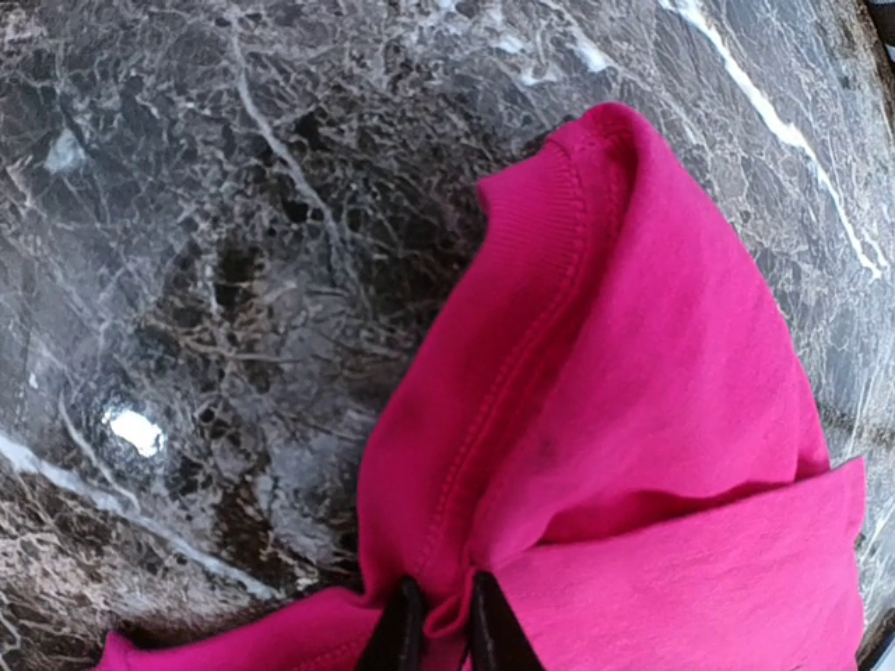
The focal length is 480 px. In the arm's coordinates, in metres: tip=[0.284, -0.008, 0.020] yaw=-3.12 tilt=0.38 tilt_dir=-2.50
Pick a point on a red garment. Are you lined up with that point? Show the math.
Red garment: pixel (597, 436)
Where the gripper would land: (434, 567)
Offset right in the image ≈ 0.024 m
Offset up in the image ≈ 0.037 m
Image right, in the arm's axes = (cos(yaw), sin(yaw)) = (cos(-3.12), sin(-3.12)) = (-1.000, -0.022)
Image up, in the arm's axes = (-sin(yaw), cos(yaw)) = (0.022, -1.000)
Move = offset right × image right + offset up × image up = 0.024 × (-1.000, -0.022) + 0.037 × (0.022, -1.000) = (-0.023, -0.038) m
New position = tip + move = (0.284, -0.008) + (-0.023, -0.038) = (0.261, -0.046) m
Length of the move = √((-0.023)² + (-0.038)²) = 0.044 m
Lined up (within 0.02 m)? 0.044 ≥ 0.02, so no
